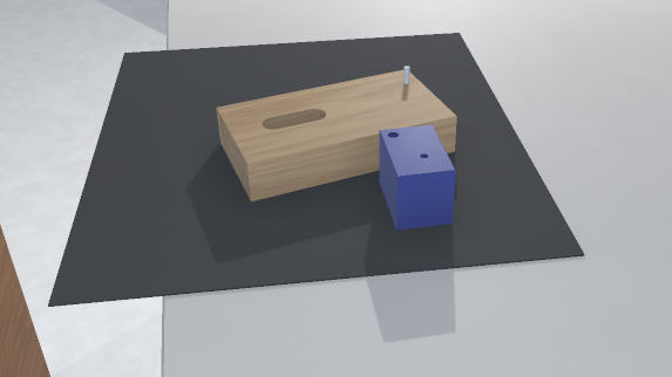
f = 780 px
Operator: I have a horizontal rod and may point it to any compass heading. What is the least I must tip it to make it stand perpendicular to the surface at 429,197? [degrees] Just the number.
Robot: 0
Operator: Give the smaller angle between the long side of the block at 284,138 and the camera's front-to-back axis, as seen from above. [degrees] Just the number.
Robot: 70
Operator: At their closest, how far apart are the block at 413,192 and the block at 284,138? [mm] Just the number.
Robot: 16
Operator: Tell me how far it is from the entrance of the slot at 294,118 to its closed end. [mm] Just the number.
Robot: 10
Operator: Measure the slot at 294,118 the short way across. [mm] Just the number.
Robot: 22
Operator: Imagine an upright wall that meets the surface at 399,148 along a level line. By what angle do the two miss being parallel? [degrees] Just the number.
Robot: 90
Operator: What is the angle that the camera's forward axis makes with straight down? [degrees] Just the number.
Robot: 55
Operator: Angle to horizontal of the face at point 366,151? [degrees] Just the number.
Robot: 90
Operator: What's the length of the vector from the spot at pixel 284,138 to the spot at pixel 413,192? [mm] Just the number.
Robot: 133
